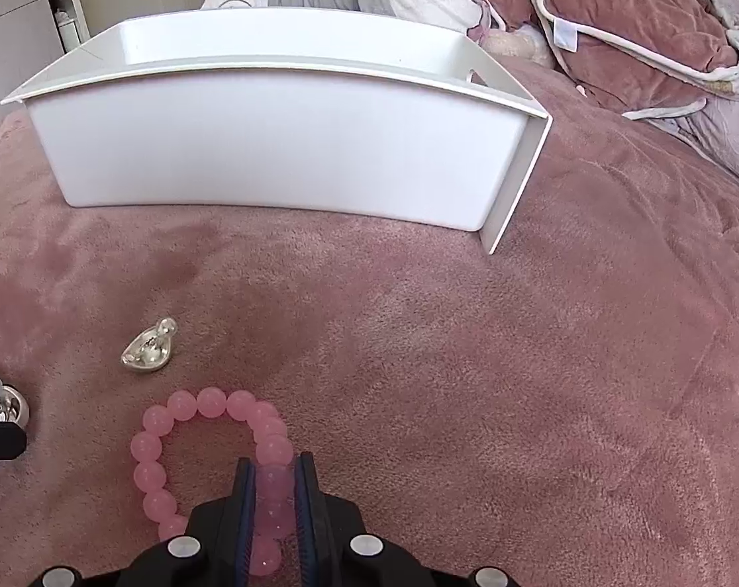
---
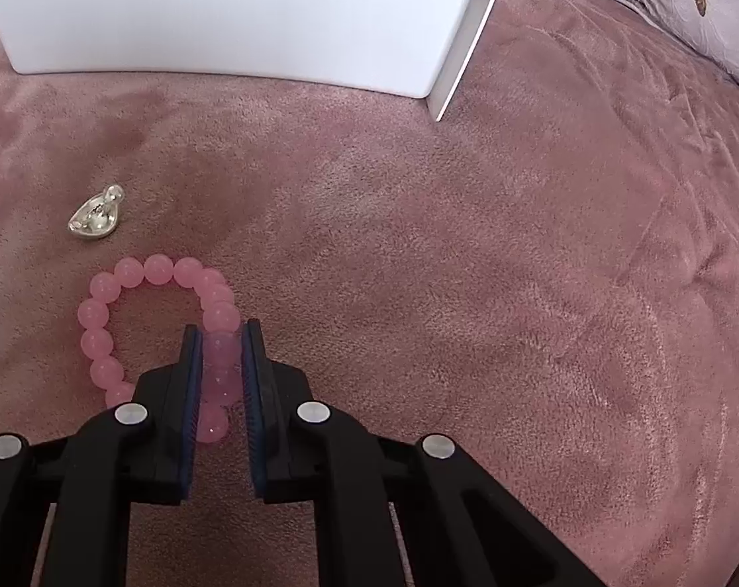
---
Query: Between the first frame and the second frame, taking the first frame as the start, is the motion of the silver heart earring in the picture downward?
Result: no
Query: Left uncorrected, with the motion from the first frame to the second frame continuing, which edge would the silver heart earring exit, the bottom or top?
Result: top
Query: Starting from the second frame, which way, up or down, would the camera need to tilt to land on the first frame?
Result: up
